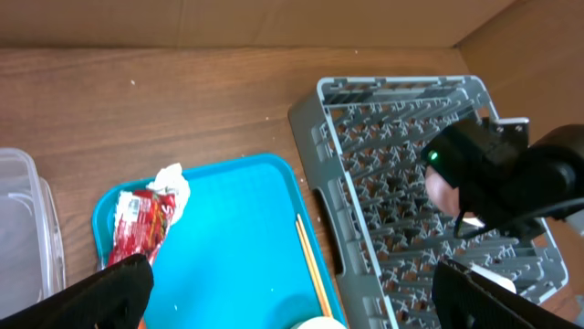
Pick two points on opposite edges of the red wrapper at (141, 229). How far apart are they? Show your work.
Actual size ≈ 6.6 cm
Endpoints: (116, 225), (167, 234)
Size in pixels = sqrt((167 - 116)^2 + (234 - 225)^2) = 52 px
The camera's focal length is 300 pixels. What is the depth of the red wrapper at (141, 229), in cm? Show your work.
Depth = focal length * actual size / size in pixels = 300 * 6.6 / 52 = 38.1 cm
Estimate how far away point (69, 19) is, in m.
0.406
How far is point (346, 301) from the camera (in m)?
0.498
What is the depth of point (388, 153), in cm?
62.7
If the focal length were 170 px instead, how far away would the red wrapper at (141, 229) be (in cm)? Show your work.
Depth = focal length * actual size / size in pixels = 170 * 6.6 / 52 = 21.6 cm
